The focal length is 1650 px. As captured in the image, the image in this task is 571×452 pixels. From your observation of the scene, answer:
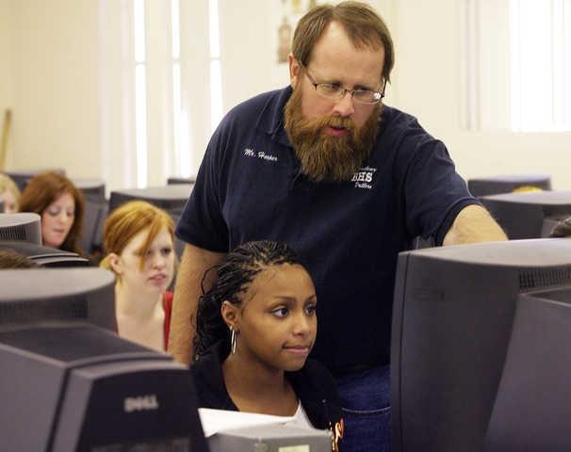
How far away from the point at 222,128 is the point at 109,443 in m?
1.99

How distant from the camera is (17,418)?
168 centimetres

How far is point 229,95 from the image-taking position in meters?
11.5

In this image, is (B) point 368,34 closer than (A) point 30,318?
No

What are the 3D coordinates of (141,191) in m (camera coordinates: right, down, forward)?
(-0.59, -0.14, 6.83)

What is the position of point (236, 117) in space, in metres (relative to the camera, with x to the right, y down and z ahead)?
(-0.11, -0.23, 3.51)

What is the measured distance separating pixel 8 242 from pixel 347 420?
787 mm

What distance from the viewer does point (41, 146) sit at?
1459cm

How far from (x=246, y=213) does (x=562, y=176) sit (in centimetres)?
602

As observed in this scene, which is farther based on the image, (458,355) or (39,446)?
(458,355)

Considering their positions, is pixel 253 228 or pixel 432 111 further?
pixel 432 111

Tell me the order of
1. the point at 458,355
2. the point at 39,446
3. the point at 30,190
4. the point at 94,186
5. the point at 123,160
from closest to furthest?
1. the point at 39,446
2. the point at 458,355
3. the point at 30,190
4. the point at 94,186
5. the point at 123,160

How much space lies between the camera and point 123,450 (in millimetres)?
1585

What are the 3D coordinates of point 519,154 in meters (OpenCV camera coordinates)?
(1.34, -0.41, 9.42)

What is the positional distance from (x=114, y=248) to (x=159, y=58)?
6.48 metres

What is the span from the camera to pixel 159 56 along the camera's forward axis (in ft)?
40.1

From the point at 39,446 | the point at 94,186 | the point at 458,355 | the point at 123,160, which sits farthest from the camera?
the point at 123,160

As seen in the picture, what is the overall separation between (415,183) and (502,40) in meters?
6.45

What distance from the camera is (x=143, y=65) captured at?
12.5m

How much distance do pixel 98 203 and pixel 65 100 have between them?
5.11 meters

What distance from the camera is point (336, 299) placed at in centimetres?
324

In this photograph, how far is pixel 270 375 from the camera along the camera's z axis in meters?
3.22

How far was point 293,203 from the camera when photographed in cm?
331
